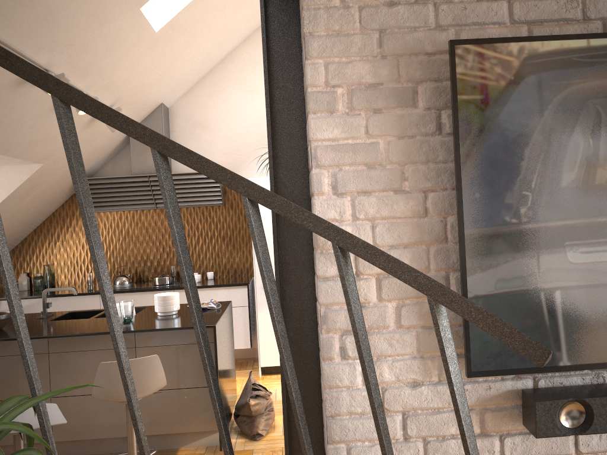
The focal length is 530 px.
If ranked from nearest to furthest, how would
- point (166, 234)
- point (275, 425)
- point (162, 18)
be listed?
point (275, 425)
point (162, 18)
point (166, 234)

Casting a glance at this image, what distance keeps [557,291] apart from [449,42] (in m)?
0.67

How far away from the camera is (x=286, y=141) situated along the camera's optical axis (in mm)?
1528

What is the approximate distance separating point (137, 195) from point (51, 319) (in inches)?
84.6

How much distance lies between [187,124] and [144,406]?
132 inches

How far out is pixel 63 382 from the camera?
366 centimetres

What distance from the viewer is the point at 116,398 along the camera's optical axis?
9.34 ft

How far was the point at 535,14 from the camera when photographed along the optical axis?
1.40 meters

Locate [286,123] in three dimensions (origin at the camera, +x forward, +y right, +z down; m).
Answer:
(1.53, -0.05, -0.24)

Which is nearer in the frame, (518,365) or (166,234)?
(518,365)

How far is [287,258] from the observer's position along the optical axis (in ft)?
4.98

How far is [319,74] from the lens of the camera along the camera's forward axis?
137cm

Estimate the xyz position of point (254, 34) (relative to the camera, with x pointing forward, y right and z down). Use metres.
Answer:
(6.12, -0.58, -1.99)

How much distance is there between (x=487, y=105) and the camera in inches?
51.0

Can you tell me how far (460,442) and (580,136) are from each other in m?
0.84

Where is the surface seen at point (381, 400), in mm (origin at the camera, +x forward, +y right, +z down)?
(1260, 187, 468)

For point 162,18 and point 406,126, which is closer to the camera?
point 406,126

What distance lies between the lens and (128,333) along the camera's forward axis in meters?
3.35

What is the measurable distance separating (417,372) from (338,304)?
0.27m

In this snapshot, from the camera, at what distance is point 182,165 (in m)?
6.06

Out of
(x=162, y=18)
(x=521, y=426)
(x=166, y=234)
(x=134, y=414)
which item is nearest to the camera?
(x=134, y=414)

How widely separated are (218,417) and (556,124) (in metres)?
1.10

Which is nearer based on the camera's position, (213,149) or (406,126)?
(406,126)
